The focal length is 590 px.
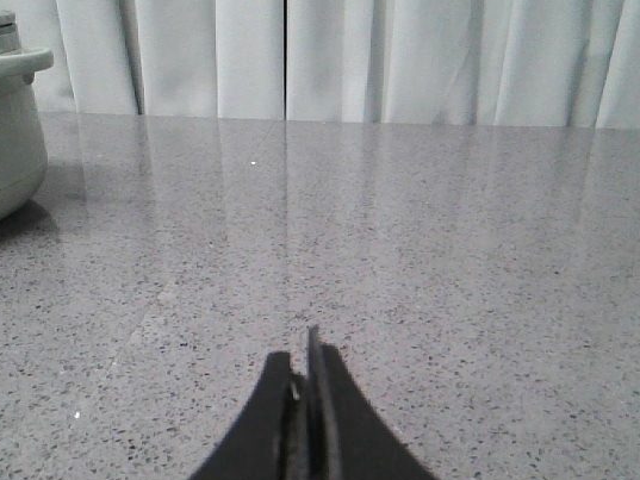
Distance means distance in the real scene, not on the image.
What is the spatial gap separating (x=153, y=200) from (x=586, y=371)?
344 mm

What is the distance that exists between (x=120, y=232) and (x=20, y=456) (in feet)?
0.716

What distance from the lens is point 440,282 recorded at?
363 millimetres

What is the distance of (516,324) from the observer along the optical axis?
1.051 ft

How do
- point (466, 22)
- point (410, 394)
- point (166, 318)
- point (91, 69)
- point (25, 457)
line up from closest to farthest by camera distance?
point (25, 457) → point (410, 394) → point (166, 318) → point (466, 22) → point (91, 69)

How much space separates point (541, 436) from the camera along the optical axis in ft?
0.798

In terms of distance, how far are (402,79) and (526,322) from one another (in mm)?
486

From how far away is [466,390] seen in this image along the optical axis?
10.55 inches

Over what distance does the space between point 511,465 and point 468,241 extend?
213 millimetres

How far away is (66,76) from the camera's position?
76.7cm

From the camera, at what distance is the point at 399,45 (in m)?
0.724

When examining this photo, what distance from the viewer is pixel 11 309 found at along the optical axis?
1.055 feet

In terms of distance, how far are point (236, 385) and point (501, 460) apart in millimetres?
114

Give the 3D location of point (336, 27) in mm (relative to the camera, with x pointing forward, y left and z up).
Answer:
(723, -20, 261)

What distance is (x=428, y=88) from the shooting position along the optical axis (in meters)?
0.747

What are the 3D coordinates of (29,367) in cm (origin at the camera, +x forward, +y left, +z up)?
(27.4, 13.7, -6.0)

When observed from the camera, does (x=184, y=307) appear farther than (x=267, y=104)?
No

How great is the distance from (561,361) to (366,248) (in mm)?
152

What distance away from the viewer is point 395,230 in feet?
1.432

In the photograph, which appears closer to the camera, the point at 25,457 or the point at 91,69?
the point at 25,457

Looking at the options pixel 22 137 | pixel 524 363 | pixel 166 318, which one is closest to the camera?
pixel 524 363

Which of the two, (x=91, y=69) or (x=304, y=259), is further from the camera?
(x=91, y=69)

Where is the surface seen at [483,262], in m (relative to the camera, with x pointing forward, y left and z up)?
(0.389, -0.106, -0.015)
